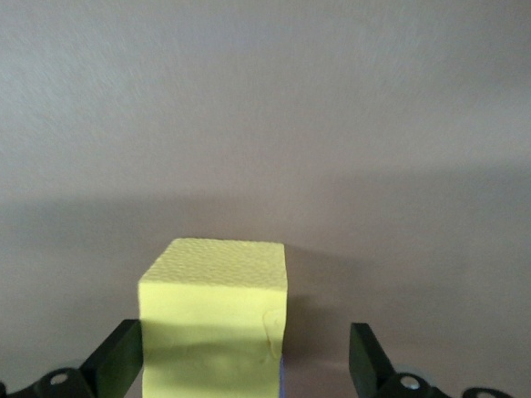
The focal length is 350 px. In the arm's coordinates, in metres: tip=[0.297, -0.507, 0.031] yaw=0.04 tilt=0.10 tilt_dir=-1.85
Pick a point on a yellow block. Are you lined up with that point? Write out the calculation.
Yellow block: at (215, 335)
Going straight down, the gripper lands at: (246, 340)
Gap right in the image ≈ -0.010 m
Gap up in the image ≈ 0.015 m
Image right, in the arm's axes = (cos(yaw), sin(yaw)) = (cos(0.04), sin(0.04)) = (0.999, 0.040)
Image up, in the arm's axes = (-sin(yaw), cos(yaw)) = (-0.040, 0.999)
Move = gap right × image right + gap up × image up = -0.010 × (0.999, 0.040) + 0.015 × (-0.040, 0.999) = (-0.011, 0.015) m
New position = tip + move = (0.297, -0.507) + (-0.011, 0.015) = (0.286, -0.492) m
Distance to move = √((-0.011)² + 0.015²) = 0.019 m
Lined up (within 0.02 m)? 0.019 < 0.02, so yes
